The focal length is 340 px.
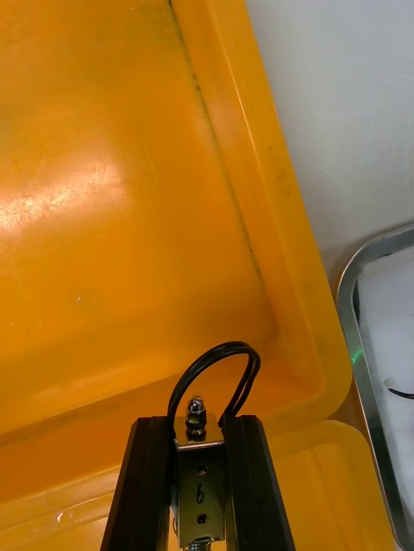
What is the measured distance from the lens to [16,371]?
233mm

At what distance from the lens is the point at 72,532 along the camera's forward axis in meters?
0.261

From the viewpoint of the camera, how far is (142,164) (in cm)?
21.2

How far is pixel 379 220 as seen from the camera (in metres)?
0.227

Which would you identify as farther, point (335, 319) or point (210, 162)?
point (210, 162)

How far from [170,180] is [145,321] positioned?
0.096m

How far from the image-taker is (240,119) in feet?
0.494

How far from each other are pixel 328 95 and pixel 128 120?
126 mm

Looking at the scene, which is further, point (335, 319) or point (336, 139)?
point (336, 139)

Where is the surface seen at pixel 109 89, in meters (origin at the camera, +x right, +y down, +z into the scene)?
(-0.053, -0.107, 0.202)

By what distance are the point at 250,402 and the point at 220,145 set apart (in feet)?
0.506

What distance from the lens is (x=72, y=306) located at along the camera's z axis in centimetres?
22.7

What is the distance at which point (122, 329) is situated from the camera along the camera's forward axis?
0.761 ft

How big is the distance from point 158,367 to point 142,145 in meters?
0.149

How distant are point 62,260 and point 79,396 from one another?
0.098 m

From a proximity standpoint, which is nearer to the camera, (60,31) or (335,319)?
(335,319)

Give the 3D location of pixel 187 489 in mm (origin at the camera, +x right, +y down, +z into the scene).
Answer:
(-3, 61, 92)

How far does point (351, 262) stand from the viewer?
203mm

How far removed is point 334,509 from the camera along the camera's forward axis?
26.9 cm

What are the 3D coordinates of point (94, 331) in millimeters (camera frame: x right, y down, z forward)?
(-71, 44, 231)

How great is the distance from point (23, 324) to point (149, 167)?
134 mm
